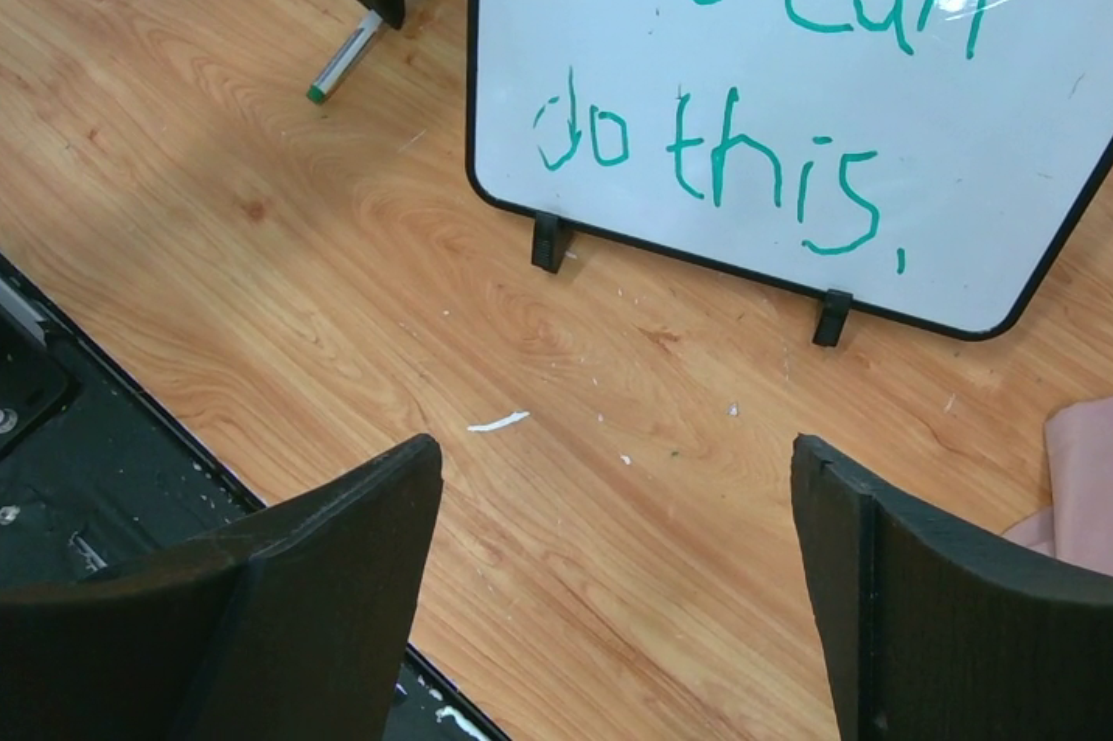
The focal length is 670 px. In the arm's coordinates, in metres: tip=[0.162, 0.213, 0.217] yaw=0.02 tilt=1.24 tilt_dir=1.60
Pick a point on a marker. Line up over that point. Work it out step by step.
Marker: pixel (320, 89)
Where the gripper would land: (640, 547)
Offset right in the picture ≈ -0.204 m
Offset up in the picture ≈ 0.281 m
Picture right, in the arm's axes = (cos(yaw), sin(yaw)) = (cos(0.02), sin(0.02)) = (1.000, 0.020)
Picture up, in the arm's axes = (-sin(yaw), cos(yaw)) = (-0.020, 1.000)
Move = offset right × picture right + offset up × picture up = -0.204 × (1.000, 0.020) + 0.281 × (-0.020, 1.000) = (-0.210, 0.277) m
Target = tip + move = (0.162, 0.213) + (-0.210, 0.277) = (-0.048, 0.490) m
Distance to move = √((-0.210)² + 0.277²) = 0.348 m
Lined up to begin with (within 0.02 m)? 0.348 ≥ 0.02, so no
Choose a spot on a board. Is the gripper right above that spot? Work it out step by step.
Board: pixel (855, 143)
Where the gripper would land: (640, 547)
Offset right in the picture ≈ 0.101 m
Offset up in the picture ≈ 0.169 m
Picture right, in the arm's axes = (cos(yaw), sin(yaw)) = (cos(0.02), sin(0.02)) = (1.000, 0.020)
Picture up, in the arm's axes = (-sin(yaw), cos(yaw)) = (-0.020, 1.000)
Move = offset right × picture right + offset up × picture up = 0.101 × (1.000, 0.020) + 0.169 × (-0.020, 1.000) = (0.098, 0.171) m
Target = tip + move = (0.162, 0.213) + (0.098, 0.171) = (0.260, 0.384) m
Distance to move = √(0.098² + 0.171²) = 0.197 m
Lined up (within 0.02 m)? 0.197 ≥ 0.02, so no
